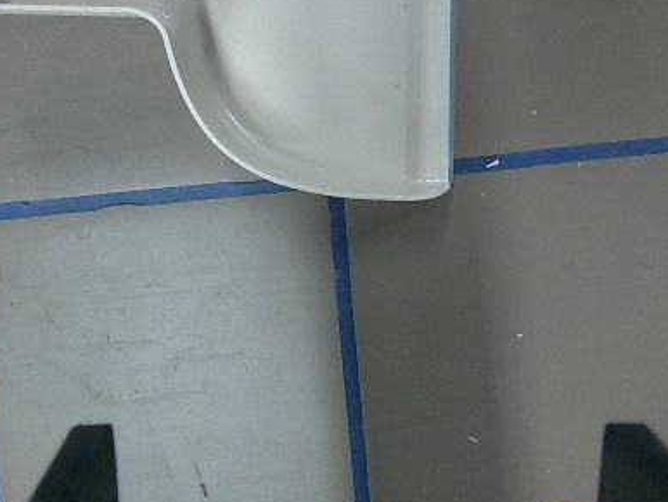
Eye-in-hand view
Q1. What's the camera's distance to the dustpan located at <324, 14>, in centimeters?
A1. Roughly 47 cm from the viewpoint.

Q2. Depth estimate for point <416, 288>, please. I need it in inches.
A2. Roughly 20 in from the viewpoint.

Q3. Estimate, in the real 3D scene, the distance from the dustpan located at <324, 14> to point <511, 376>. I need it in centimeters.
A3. 25 cm

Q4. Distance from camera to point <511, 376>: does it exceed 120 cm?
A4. no

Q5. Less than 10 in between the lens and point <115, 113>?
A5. no

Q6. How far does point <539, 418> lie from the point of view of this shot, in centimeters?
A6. I'd estimate 53 cm.

